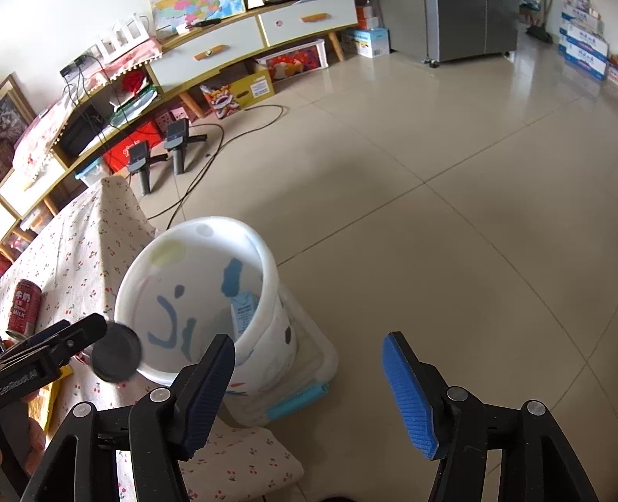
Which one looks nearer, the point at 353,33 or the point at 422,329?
the point at 422,329

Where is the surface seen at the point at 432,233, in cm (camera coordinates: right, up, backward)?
(27.6, 5.7, -57.1)

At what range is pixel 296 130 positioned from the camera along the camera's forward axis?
871 millimetres

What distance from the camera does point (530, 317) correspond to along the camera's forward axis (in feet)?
1.405

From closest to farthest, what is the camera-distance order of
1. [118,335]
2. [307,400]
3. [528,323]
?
1. [118,335]
2. [307,400]
3. [528,323]

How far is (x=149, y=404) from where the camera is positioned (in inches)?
2.42

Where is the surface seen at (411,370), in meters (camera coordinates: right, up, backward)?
(0.033, -0.036, -0.079)

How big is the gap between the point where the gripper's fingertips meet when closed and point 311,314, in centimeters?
39.6

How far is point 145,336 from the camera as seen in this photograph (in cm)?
26.4

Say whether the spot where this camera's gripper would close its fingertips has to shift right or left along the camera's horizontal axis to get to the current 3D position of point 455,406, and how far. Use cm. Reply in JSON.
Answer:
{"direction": "right", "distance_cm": 3.9}

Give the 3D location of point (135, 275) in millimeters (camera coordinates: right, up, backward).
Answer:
(-203, -20, -279)

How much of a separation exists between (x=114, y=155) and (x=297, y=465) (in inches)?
50.96

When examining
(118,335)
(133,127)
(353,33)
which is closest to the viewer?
(118,335)

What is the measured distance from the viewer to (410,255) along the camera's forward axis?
1.809 feet

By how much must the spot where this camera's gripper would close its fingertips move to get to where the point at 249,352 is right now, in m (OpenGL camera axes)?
(-0.050, -0.041, -0.089)

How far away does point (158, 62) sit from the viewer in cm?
74.7

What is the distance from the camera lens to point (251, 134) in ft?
2.979

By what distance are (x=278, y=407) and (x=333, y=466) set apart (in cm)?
16.3

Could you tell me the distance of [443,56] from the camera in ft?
3.085

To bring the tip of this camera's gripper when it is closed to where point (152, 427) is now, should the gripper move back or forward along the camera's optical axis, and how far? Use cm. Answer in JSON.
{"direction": "back", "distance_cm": 7.6}

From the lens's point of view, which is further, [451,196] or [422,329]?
[451,196]

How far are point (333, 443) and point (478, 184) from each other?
705 millimetres

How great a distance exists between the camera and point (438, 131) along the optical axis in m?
0.773

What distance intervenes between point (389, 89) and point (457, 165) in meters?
0.550

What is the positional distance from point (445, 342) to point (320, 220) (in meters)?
0.381

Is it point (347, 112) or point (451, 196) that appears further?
point (347, 112)

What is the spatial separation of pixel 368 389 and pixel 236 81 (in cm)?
113.8
